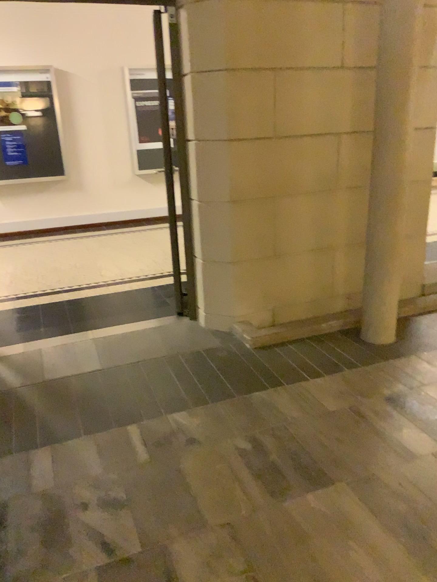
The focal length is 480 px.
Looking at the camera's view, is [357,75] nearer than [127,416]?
No

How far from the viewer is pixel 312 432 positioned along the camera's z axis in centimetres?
231

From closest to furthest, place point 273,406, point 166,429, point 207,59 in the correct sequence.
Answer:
point 166,429 < point 273,406 < point 207,59

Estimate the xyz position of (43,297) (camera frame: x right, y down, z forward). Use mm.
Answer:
(-1567, 119, 4336)

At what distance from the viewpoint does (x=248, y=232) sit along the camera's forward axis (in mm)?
3254

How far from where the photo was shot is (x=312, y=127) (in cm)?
319

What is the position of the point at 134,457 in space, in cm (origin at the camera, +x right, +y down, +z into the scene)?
(-37, 78, 217)

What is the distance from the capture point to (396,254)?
2.98m

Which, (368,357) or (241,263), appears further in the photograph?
(241,263)

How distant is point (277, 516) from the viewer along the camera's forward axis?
1.83m

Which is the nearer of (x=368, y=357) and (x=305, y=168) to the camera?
(x=368, y=357)

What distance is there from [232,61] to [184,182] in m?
0.84

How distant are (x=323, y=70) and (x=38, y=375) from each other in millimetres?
2614

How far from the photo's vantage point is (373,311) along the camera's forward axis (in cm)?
311

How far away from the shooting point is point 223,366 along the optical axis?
2.94 meters

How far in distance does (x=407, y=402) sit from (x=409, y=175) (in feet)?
4.38

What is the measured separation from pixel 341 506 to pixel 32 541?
1.16 m

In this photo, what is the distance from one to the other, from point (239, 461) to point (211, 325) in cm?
142

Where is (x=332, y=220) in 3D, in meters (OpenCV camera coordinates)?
(0.83, -0.46, 3.47)

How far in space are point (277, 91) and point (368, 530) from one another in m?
2.47

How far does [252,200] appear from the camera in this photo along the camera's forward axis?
10.5 feet

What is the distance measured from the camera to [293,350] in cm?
312

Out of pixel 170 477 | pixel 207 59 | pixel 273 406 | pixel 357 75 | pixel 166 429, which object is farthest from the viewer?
pixel 357 75
